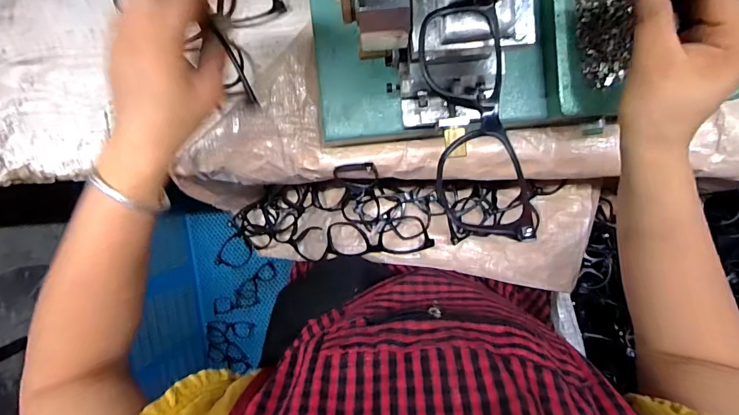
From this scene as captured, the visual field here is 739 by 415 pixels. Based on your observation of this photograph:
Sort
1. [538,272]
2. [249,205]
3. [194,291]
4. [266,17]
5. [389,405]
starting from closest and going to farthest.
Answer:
[389,405], [266,17], [538,272], [249,205], [194,291]

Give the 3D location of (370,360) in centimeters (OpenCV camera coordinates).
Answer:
(0.1, 10.9, 29.0)

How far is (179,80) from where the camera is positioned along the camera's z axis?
281 millimetres

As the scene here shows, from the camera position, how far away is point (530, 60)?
36.8 cm

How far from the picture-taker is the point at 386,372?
0.281 meters

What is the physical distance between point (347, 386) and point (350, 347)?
32 mm

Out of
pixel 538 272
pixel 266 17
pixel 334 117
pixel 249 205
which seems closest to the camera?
pixel 334 117

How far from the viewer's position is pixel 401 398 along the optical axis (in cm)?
26.5

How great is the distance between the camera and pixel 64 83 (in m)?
0.436

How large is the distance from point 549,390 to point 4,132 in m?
0.577

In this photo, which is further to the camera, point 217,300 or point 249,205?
point 217,300

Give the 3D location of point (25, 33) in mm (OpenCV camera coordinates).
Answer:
(-368, -187, 435)

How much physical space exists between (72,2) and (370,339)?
1.516 ft

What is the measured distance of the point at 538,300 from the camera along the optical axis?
0.508 m

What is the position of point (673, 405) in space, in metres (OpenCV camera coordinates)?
(0.212, 0.138, 0.283)

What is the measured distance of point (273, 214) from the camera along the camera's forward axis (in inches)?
24.62

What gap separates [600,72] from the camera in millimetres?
344

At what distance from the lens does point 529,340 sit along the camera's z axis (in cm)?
30.3

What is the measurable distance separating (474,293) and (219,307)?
38.43 inches

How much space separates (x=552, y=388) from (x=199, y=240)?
1.074m

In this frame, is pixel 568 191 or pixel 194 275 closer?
pixel 568 191

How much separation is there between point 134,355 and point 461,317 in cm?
85.7

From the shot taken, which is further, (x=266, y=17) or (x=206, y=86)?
(x=266, y=17)
